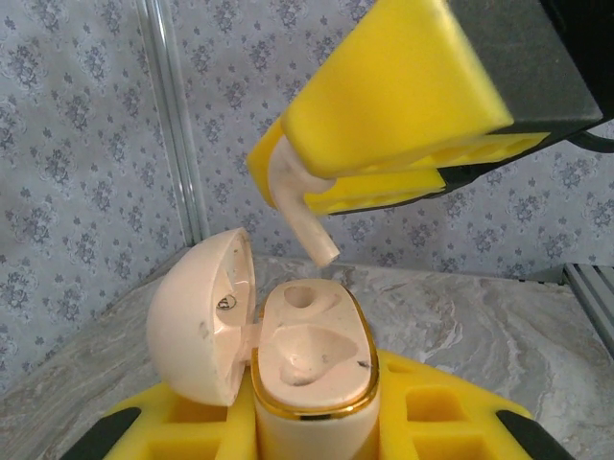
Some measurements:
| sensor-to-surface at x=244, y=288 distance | 8.6 centimeters |
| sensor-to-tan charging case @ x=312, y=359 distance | 6.7 centimeters |
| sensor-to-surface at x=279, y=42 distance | 63.7 centimeters |
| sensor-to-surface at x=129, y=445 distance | 5.3 centimeters |
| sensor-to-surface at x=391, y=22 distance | 6.7 centimeters |
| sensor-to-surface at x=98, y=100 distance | 58.3 centimeters |
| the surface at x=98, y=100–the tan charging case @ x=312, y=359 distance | 65.5 centimeters |
